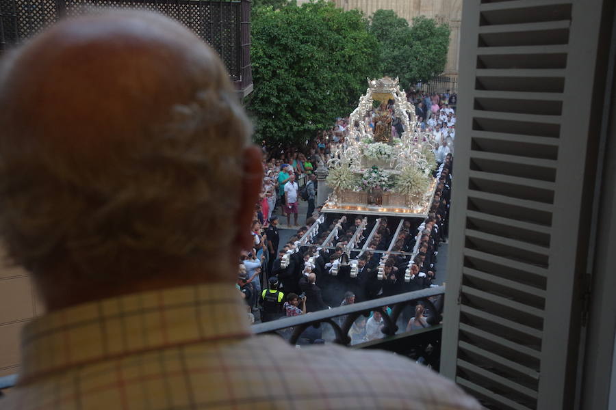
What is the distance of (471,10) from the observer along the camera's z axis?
7.27ft

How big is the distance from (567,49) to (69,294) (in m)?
1.65

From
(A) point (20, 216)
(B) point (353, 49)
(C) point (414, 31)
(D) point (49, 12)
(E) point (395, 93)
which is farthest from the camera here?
(C) point (414, 31)

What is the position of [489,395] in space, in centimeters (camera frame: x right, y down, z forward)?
(64, 67, 237)

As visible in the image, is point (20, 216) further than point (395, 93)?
No

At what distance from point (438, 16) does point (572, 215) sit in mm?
57926

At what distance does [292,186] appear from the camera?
51.0 feet

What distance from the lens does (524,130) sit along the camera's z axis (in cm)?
215

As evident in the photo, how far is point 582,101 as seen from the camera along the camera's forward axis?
1918 mm

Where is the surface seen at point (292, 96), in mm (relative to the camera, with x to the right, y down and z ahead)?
(-530, -3757, 23172)

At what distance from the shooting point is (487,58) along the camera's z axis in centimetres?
220

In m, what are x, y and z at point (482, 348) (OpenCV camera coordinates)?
(0.61, 0.51, 2.37)

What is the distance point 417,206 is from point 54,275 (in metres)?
15.9

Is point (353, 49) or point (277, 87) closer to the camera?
point (277, 87)

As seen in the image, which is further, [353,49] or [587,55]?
[353,49]

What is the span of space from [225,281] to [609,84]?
1.50 metres

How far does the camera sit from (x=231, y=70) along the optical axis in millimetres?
9812

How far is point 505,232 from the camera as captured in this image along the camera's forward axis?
2.25m

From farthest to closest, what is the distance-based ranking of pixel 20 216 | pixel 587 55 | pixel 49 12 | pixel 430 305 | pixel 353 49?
pixel 353 49 → pixel 49 12 → pixel 430 305 → pixel 587 55 → pixel 20 216

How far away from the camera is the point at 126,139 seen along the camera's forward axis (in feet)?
2.28

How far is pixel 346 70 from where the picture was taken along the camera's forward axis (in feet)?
97.2

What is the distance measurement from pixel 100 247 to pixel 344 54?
29.0 meters

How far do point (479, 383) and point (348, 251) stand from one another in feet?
29.0
